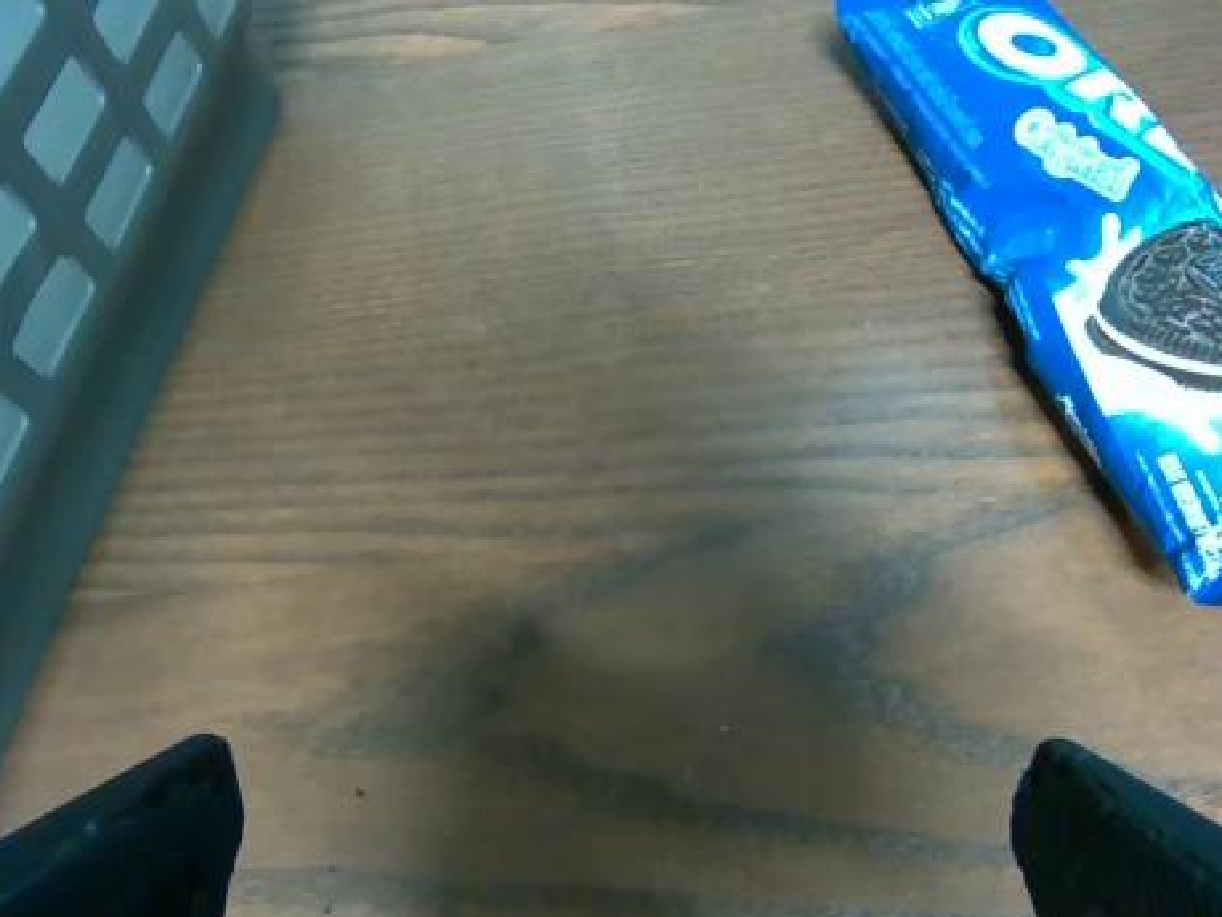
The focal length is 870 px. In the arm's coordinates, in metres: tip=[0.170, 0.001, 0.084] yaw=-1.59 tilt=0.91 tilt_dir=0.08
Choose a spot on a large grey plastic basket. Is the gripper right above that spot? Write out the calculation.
Large grey plastic basket: at (14, 142)
Going straight down, the gripper lands at: (670, 835)
Offset right in the image ≈ -0.121 m
Offset up in the image ≈ 0.123 m
Image right, in the arm's axes = (cos(yaw), sin(yaw)) = (cos(-1.59), sin(-1.59)) = (-0.019, -1.000)
Image up, in the arm's axes = (-sin(yaw), cos(yaw)) = (1.000, -0.019)
Move = offset right · image right + offset up · image up = -0.121 · (-0.019, -1.000) + 0.123 · (1.000, -0.019) = (0.125, 0.119) m
Goal = tip + move = (0.170, 0.001) + (0.125, 0.119) = (0.295, 0.120) m
Length of the move = √(0.125² + 0.119²) = 0.173 m
Lined up (within 0.02 m)? 0.173 ≥ 0.02, so no
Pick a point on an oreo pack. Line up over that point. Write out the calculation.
Oreo pack: at (1095, 227)
Going straight down, the gripper lands at: (670, 835)
Offset right in the image ≈ 0.102 m
Offset up in the image ≈ 0.126 m
Image right, in the arm's axes = (cos(yaw), sin(yaw)) = (cos(-1.59), sin(-1.59)) = (-0.019, -1.000)
Image up, in the arm's axes = (-sin(yaw), cos(yaw)) = (1.000, -0.019)
Move = offset right · image right + offset up · image up = 0.102 · (-0.019, -1.000) + 0.126 · (1.000, -0.019) = (0.124, -0.104) m
Goal = tip + move = (0.170, 0.001) + (0.124, -0.104) = (0.294, -0.103) m
Length of the move = √(0.124² + (-0.104)²) = 0.162 m
Lined up to begin with (within 0.02 m)? 0.162 ≥ 0.02, so no
